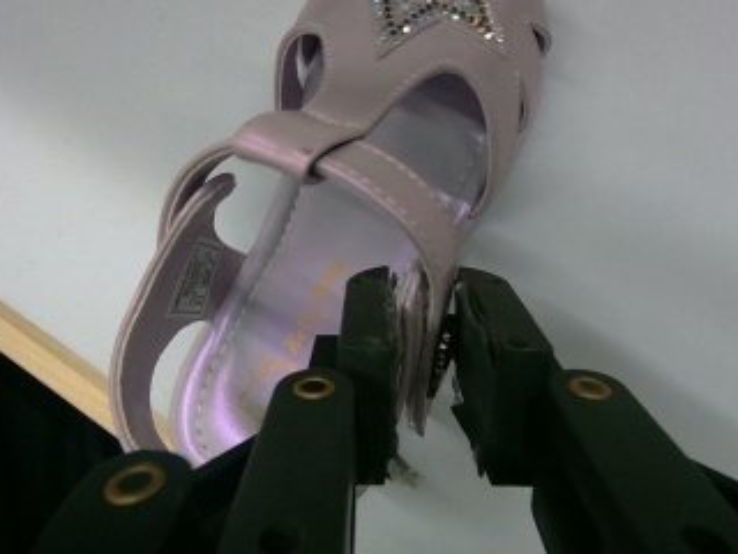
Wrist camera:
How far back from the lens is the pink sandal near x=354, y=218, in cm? 13.8 cm from the camera.
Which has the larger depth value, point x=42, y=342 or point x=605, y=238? Point x=42, y=342 is further away.
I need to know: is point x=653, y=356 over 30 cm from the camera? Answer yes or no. No.
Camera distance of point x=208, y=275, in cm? Close to 10.9 cm.
